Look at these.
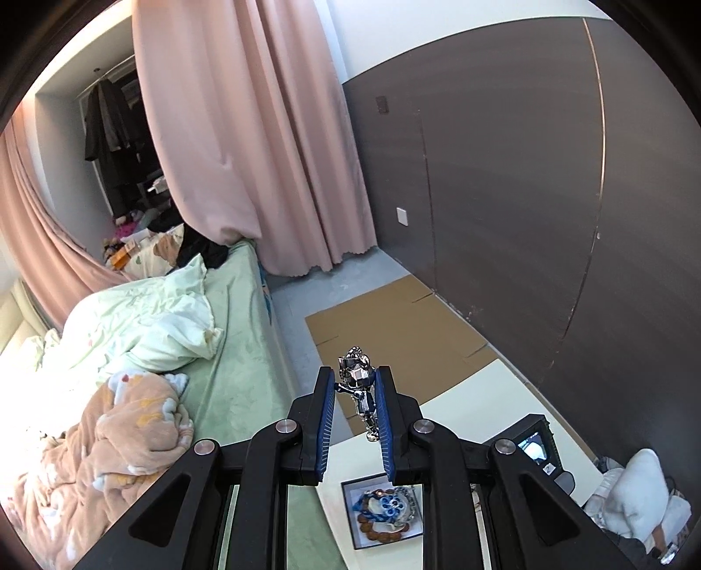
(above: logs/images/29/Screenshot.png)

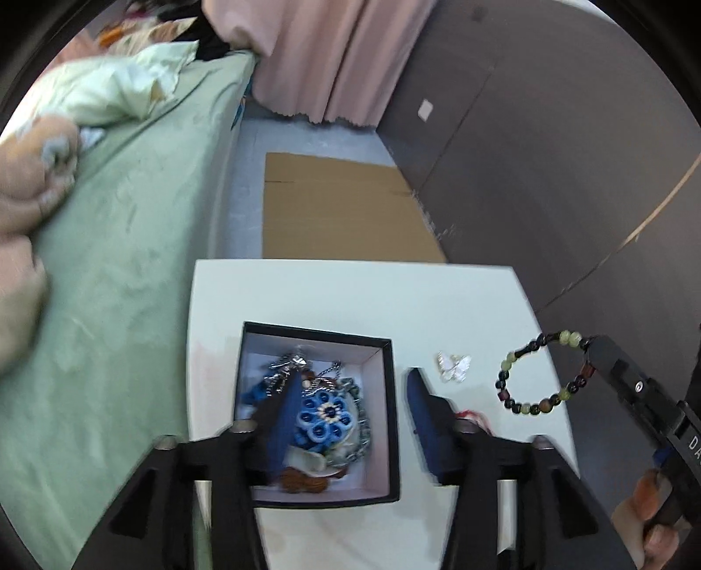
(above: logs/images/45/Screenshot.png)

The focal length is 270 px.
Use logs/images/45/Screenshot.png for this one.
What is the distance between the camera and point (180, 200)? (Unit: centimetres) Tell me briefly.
Estimated at 26.7 cm.

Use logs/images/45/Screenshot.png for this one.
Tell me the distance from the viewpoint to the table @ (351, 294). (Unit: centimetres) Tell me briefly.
Looks like 26.6 cm.

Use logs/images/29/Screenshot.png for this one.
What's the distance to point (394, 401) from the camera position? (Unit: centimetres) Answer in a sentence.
Point (394, 401) sits about 9.0 cm away.

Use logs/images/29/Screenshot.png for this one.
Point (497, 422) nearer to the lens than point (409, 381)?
Yes

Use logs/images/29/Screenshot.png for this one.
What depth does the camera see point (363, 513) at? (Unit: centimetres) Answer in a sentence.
The camera is 31.7 cm from point (363, 513).

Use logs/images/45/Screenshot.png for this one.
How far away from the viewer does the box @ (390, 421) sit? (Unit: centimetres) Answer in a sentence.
Its depth is about 16.8 cm.

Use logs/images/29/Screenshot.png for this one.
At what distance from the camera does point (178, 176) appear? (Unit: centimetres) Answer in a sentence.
I'd say 101.1 cm.

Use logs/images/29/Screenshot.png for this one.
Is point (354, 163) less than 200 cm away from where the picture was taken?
Yes

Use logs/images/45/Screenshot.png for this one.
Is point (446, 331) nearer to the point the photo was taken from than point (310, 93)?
Yes

